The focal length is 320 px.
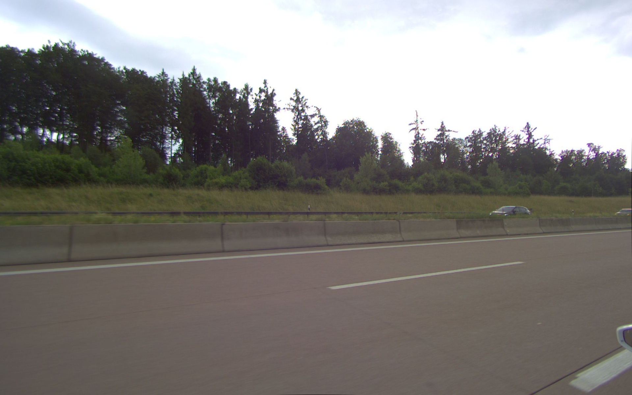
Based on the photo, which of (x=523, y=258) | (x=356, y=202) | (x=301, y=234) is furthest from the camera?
(x=356, y=202)

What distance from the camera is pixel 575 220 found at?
68.1 ft

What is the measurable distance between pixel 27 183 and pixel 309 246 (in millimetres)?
31900

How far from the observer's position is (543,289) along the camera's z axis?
5.67m

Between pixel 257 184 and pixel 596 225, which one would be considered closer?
pixel 596 225

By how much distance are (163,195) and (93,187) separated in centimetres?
585

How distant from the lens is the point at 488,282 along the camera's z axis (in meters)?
6.07

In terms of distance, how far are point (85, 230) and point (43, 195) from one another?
2462 cm

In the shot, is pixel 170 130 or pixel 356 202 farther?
pixel 170 130

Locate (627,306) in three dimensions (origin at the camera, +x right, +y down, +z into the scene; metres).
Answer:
(4.55, 1.51, 4.77)

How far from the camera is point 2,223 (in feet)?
23.0

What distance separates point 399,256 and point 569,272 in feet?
12.2

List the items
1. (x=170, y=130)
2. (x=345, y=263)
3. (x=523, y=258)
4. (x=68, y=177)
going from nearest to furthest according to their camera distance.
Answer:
(x=345, y=263)
(x=523, y=258)
(x=68, y=177)
(x=170, y=130)

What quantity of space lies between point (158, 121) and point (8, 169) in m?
51.4

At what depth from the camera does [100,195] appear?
2850cm

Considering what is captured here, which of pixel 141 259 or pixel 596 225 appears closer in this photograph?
pixel 141 259

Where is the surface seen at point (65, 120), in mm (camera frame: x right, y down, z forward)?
(-54471, -16335, 69926)

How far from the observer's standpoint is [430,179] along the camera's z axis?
5484cm

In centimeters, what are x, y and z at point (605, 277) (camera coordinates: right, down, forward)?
(593, 154, 670)

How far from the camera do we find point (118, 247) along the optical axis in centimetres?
800

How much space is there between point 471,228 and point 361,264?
9935 millimetres

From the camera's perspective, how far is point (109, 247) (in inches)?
310

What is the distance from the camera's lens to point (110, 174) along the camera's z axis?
1403 inches
